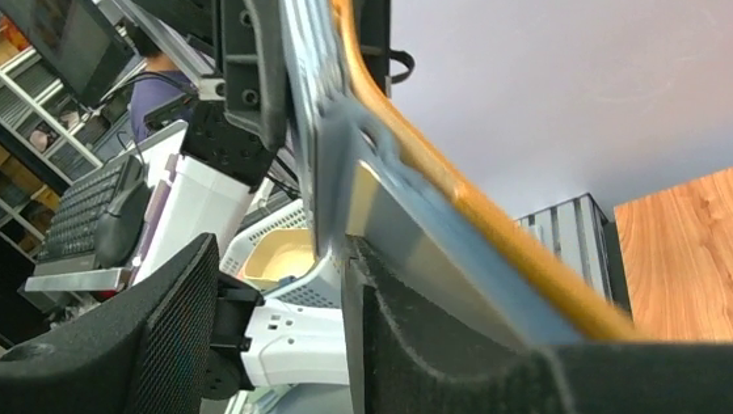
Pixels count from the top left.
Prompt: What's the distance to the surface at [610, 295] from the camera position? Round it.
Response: Close to 61 centimetres.

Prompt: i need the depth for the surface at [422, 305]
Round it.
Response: Roughly 10 centimetres.

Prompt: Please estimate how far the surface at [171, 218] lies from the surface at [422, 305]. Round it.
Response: It comes to 32 centimetres.

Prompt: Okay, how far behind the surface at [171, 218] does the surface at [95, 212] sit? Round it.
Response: The surface at [95, 212] is farther by 27 centimetres.

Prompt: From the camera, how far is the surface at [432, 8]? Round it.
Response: Somewhere near 61 centimetres.

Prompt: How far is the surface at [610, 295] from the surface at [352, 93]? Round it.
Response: Close to 57 centimetres.

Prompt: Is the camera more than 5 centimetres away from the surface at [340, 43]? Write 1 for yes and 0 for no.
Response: 1

